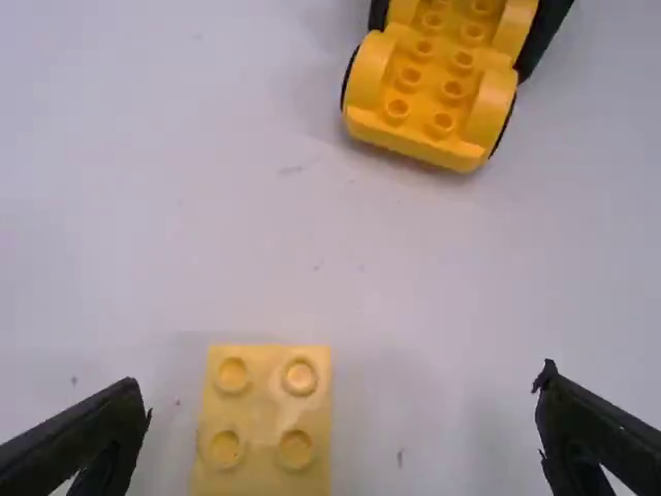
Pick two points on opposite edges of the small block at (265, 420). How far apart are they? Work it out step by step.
Actual size: about 3.1 cm
Opposite edges: (198, 420), (331, 420)
Size in the image = 331 - 198 = 133 px
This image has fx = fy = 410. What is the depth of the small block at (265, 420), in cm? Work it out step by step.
Depth = focal length * actual size / size in the image = 410 * 3.1 / 133 = 9.6 cm
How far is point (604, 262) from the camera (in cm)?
14.4
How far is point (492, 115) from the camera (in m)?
0.13
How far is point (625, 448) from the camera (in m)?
0.07
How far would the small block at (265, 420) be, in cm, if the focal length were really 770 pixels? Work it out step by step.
Depth = focal length * actual size / size in the image = 770 * 3.1 / 133 = 17.9 cm
